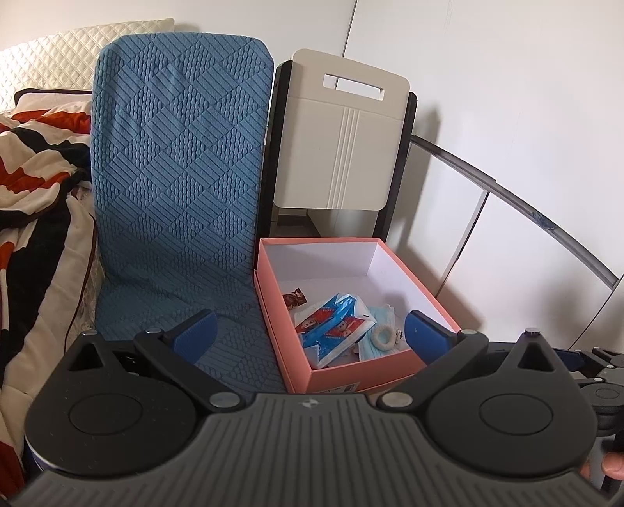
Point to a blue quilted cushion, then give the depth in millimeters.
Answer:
(176, 176), 522 millimeters

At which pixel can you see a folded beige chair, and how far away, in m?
(339,137), 0.600 m

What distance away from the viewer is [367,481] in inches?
1.47

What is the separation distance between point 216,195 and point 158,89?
9.86 inches

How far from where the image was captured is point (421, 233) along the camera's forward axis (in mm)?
778

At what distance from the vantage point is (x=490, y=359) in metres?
0.08

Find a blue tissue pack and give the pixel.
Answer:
[332, 324]

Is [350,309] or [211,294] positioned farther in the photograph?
[211,294]

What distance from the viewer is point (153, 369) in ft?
0.24

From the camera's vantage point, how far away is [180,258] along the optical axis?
60.0 cm

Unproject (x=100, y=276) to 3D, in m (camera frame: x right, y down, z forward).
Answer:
(-0.470, 0.068, 0.518)

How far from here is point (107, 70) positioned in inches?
14.44

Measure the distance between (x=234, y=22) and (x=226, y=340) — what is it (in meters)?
1.37

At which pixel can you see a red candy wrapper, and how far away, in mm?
(295,299), 621 mm

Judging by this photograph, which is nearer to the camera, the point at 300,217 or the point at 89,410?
the point at 89,410

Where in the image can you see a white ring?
(384, 334)

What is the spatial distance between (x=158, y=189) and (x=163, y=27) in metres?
0.95

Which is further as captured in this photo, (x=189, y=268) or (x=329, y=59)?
(x=189, y=268)

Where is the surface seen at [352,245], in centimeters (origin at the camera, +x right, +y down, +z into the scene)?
(9.8, -0.2, 71.6)

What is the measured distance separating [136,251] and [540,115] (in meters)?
0.89

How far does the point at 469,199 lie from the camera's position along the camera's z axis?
60.6 centimetres

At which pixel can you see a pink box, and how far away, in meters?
[363, 371], 0.404 meters

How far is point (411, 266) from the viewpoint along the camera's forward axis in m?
0.81
